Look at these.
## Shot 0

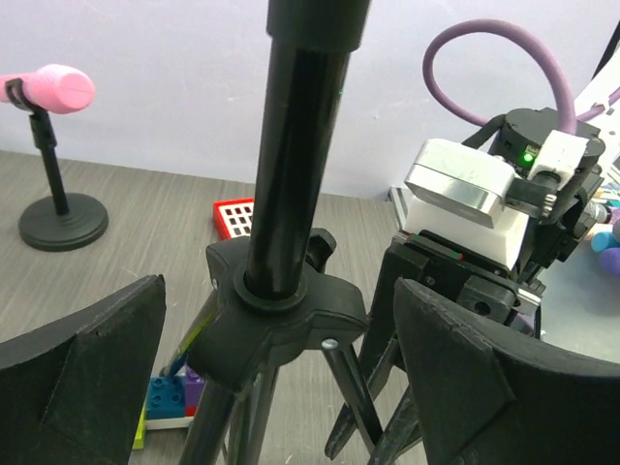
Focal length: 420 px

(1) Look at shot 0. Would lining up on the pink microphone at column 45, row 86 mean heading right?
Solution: no
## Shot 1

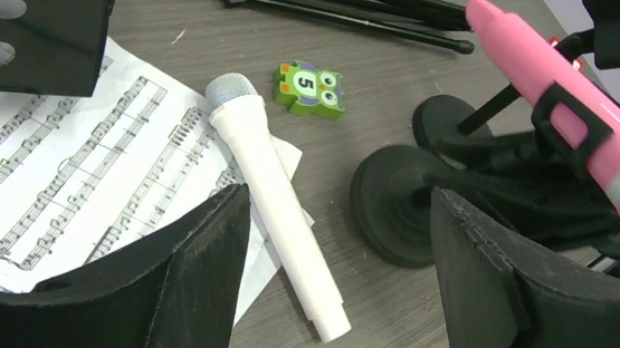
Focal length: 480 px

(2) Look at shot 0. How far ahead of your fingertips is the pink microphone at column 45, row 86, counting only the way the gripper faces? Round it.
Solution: approximately 11 inches
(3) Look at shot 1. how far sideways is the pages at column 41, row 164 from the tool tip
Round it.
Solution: left by 9 inches
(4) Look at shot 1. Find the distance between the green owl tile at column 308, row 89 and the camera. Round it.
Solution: approximately 19 inches
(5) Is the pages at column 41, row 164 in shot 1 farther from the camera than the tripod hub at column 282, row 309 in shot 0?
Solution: yes
